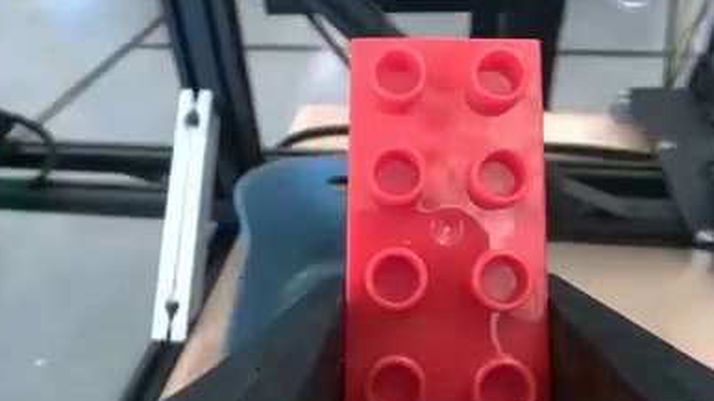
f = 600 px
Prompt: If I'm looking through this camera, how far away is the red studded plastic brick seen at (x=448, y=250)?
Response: About 0.097 m.

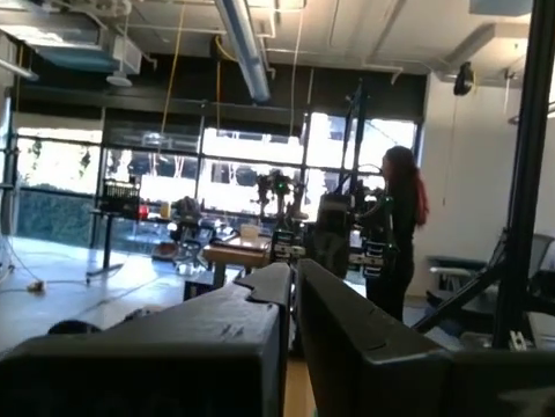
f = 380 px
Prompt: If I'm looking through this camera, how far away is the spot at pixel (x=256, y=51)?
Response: About 3.216 m.

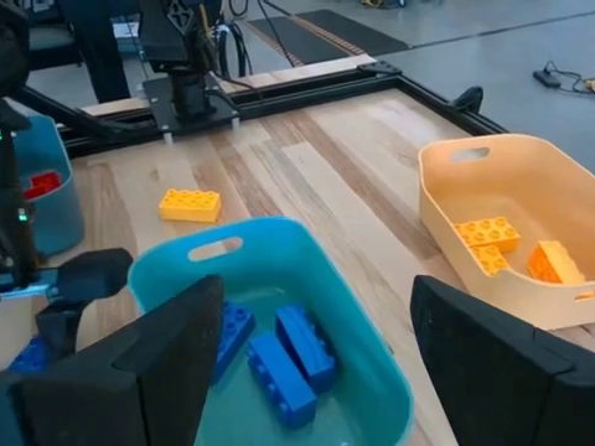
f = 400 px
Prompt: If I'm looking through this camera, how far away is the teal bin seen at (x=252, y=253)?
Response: About 0.352 m.

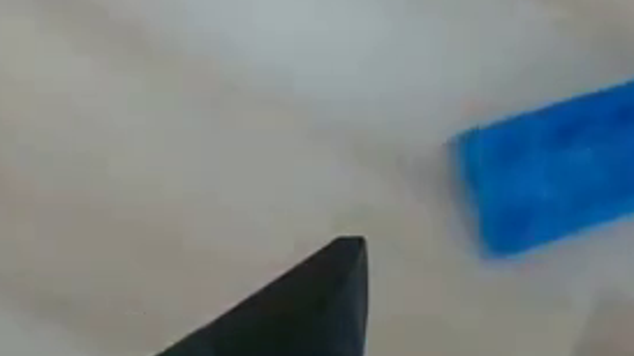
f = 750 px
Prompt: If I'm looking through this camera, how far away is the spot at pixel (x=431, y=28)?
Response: About 0.198 m.

